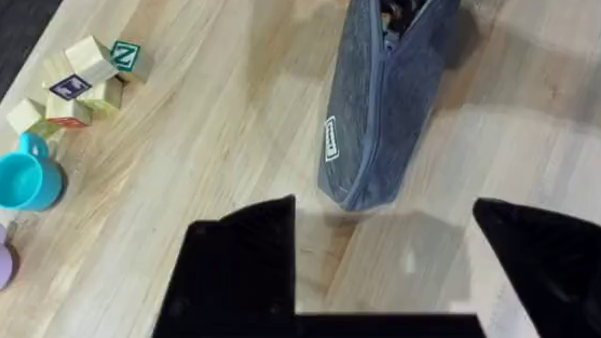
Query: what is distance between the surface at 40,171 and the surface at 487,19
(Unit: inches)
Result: 18.2 in or so.
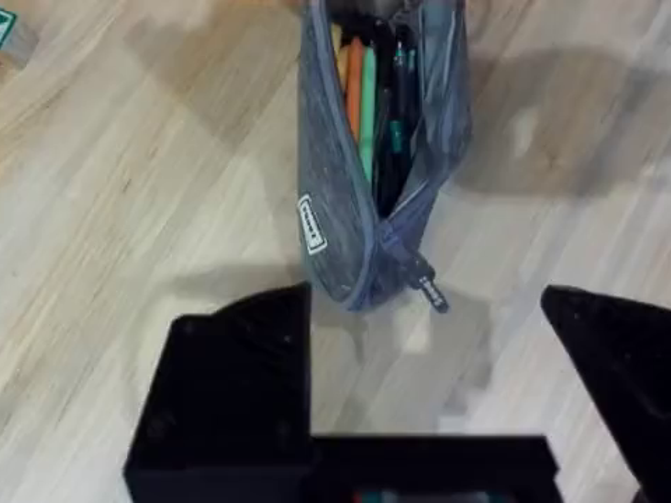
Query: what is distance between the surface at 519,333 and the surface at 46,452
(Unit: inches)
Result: 13.7 in or so.
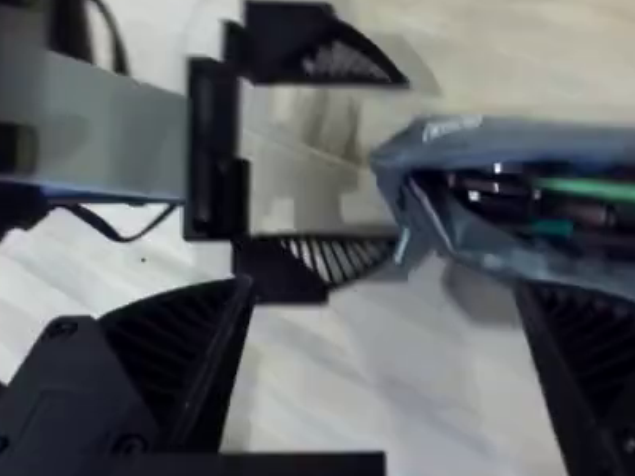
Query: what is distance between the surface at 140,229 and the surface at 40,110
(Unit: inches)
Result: 12.3 in or so.
